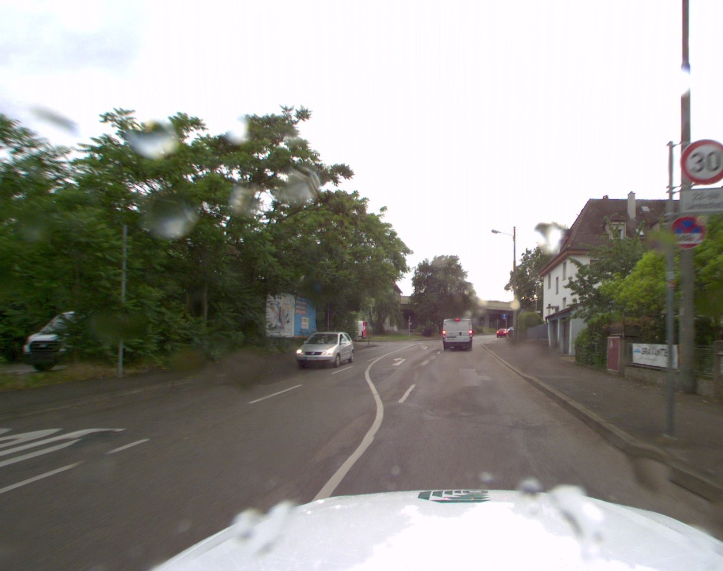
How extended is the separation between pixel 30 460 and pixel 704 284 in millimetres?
11963

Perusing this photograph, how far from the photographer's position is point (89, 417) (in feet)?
28.0

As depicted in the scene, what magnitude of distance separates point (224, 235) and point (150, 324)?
3.70 meters

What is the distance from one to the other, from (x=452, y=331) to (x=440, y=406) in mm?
20777

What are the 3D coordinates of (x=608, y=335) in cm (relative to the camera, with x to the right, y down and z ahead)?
(842, 163, 1322)

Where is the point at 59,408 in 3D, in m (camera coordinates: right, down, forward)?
(-5.64, 2.40, 9.41)

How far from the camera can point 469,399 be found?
8.79m

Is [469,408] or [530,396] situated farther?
[530,396]

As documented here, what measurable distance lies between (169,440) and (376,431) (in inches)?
112

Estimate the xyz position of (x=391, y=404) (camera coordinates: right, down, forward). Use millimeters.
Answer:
(662, 2393, 8655)

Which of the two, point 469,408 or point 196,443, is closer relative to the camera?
point 196,443

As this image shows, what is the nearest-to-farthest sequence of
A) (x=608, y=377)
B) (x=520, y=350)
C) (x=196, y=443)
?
(x=196, y=443) → (x=608, y=377) → (x=520, y=350)

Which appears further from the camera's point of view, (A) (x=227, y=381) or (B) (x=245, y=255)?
(B) (x=245, y=255)

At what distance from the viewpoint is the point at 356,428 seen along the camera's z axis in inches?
259

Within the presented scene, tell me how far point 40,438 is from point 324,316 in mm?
29077

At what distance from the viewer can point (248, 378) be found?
14822 millimetres

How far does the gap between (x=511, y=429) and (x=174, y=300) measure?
15.3 metres

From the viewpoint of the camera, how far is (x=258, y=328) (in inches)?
887

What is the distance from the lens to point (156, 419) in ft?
26.6

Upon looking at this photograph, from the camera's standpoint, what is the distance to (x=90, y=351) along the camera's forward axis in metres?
12.9

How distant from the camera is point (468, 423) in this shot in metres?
6.46

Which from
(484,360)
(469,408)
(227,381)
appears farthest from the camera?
(484,360)

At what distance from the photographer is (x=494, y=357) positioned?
21.8 meters
